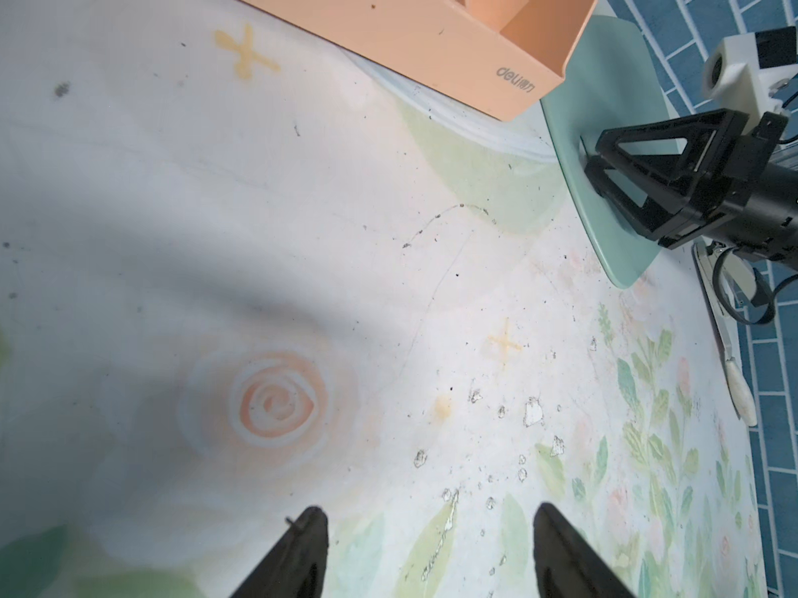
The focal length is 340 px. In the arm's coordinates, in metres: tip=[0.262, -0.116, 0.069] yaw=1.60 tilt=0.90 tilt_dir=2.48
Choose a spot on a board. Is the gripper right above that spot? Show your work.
Board: at (614, 104)
Where the gripper would land: (346, 463)
Error right in the image ~ 0.289 m
Error up in the image ~ 0.304 m
Image right, in the arm's axes = (cos(yaw), sin(yaw)) = (cos(1.60), sin(1.60)) = (-0.029, 1.000)
Image up, in the arm's axes = (-sin(yaw), cos(yaw)) = (-1.000, -0.029)
Move = error right * image right + error up * image up = 0.289 * (-0.029, 1.000) + 0.304 * (-1.000, -0.029) = (-0.312, 0.280) m
New position = tip + move = (0.262, -0.116) + (-0.312, 0.280) = (-0.050, 0.164) m
Length of the move = sqrt((-0.312)**2 + 0.280**2) = 0.419 m
Lined up (within 0.02 m)? 0.419 >= 0.02, so no
